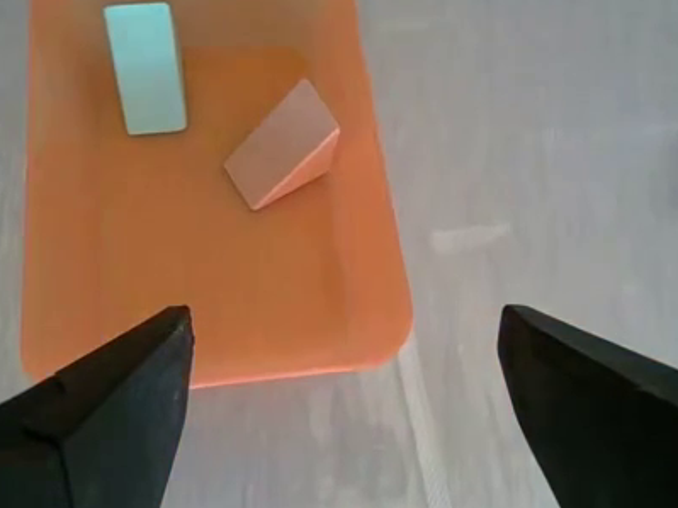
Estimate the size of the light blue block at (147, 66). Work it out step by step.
True size ≈ 5.8 cm
Opposite edges: (135, 3), (160, 134)
Size in pixels = √((160 − 135)² + (134 − 3)²) = 133 px
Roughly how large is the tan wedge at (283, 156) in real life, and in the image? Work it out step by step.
True size ≈ 5.7 cm
Opposite edges: (244, 199), (328, 109)
Size in pixels = √((328 − 244)² + (199 − 109)²) = 123 px
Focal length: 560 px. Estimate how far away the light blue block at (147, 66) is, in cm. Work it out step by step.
Distance = focal length × true size / size in pixels = 560 × 5.8 / 133 = 24.4 cm
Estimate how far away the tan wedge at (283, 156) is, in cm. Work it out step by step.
Distance = focal length × true size / size in pixels = 560 × 5.7 / 123 = 26.0 cm
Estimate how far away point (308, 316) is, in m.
0.247
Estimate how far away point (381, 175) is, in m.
0.195
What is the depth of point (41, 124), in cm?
20.4
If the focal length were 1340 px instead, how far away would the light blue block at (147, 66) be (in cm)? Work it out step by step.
Distance = focal length × true size / size in pixels = 1340 × 5.8 / 133 = 58.4 cm
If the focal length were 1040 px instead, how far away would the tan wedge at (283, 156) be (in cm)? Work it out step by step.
Distance = focal length × true size / size in pixels = 1040 × 5.7 / 123 = 48.2 cm
